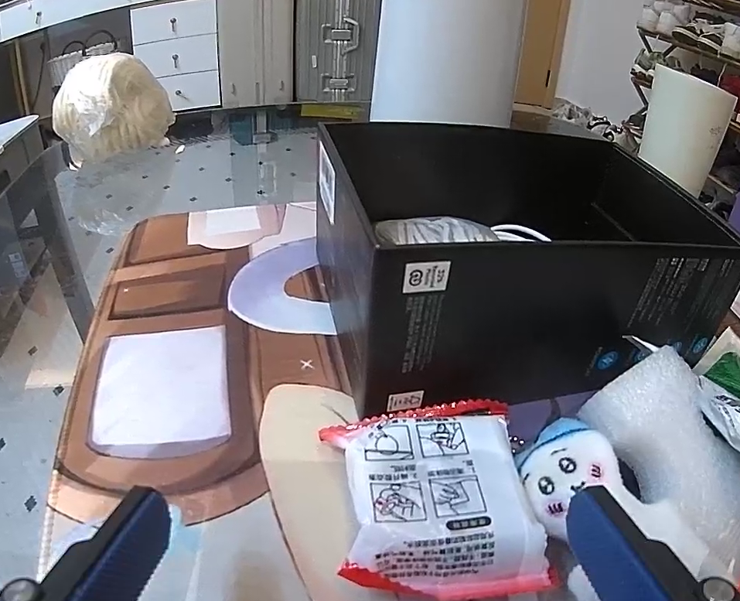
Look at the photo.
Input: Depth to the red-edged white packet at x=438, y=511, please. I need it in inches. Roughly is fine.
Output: The red-edged white packet at x=438, y=511 sits about 5 in away.
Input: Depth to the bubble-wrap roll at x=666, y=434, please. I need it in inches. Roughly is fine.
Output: The bubble-wrap roll at x=666, y=434 sits about 5 in away.
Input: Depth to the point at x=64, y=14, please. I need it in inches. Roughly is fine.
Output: The point at x=64, y=14 sits about 52 in away.
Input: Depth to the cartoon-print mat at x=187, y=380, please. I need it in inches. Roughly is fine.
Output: The cartoon-print mat at x=187, y=380 sits about 7 in away.
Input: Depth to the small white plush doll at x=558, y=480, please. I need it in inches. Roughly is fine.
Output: The small white plush doll at x=558, y=480 sits about 5 in away.
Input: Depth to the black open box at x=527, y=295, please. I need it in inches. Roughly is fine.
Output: The black open box at x=527, y=295 sits about 6 in away.
